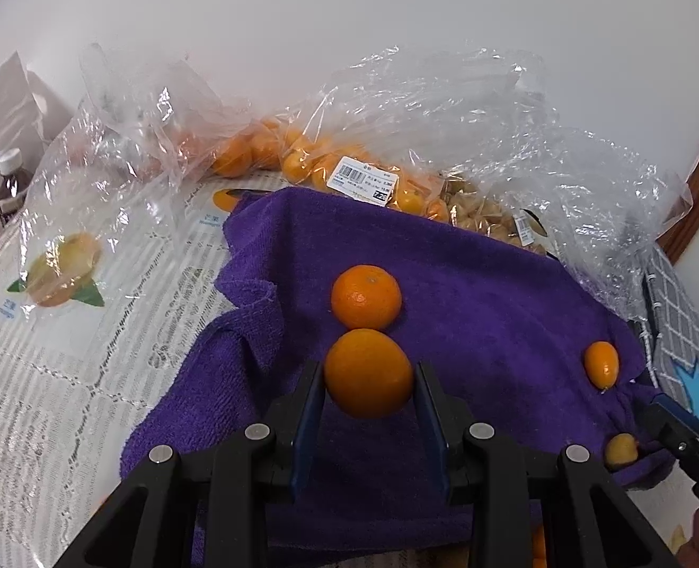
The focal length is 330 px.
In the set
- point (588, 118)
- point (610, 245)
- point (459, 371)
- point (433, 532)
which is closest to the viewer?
point (433, 532)

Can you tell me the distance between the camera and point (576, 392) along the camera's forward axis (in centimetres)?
19.4

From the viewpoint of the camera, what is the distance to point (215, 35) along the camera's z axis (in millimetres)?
271

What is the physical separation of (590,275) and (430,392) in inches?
10.82

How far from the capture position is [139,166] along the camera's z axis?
0.185 meters

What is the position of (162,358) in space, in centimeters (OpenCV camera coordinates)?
(-9.7, 3.8, 14.6)

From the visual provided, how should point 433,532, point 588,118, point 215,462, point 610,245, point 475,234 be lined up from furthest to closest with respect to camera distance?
point 588,118 → point 610,245 → point 475,234 → point 433,532 → point 215,462

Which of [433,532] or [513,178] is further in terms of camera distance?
[513,178]

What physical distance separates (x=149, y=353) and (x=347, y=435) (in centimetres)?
11.0

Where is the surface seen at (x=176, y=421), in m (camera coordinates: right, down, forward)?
(-0.063, 0.049, 0.098)

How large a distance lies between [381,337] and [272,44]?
1.150 feet

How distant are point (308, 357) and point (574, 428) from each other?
18.9cm

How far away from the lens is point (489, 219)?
29.5 centimetres

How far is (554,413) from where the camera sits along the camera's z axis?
178 mm

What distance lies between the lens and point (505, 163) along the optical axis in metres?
0.302

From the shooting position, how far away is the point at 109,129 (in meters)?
0.173

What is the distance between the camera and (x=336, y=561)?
0.099 metres

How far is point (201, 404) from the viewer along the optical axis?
0.105 metres

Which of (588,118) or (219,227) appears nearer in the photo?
(219,227)

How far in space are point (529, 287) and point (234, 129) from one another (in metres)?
0.303

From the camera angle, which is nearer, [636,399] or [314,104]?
[636,399]

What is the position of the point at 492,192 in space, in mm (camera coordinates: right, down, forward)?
(146, -95, 302)

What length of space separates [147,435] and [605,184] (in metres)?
0.402
